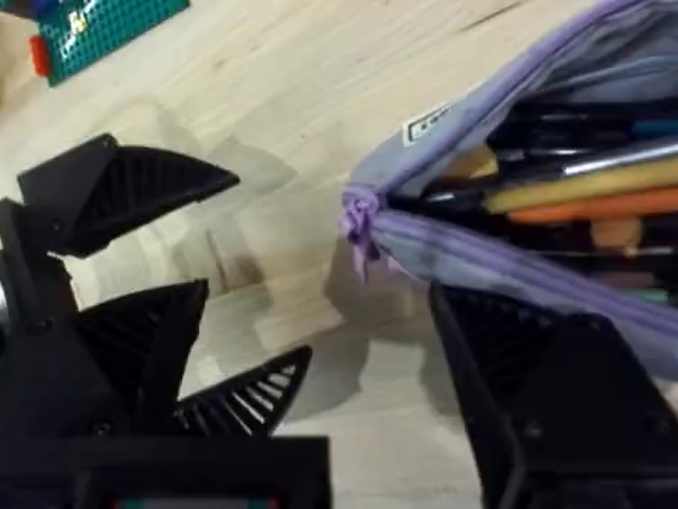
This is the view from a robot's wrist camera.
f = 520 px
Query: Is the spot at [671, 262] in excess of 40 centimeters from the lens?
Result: nope
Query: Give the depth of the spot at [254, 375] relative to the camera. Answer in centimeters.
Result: 24.8 centimeters
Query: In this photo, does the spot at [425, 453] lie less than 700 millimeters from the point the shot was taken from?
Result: yep
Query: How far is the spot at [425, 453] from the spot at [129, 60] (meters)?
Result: 0.339 meters
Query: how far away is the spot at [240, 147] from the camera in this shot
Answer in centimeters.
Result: 33.5 centimeters
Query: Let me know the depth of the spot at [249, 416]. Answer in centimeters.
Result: 24.0 centimeters
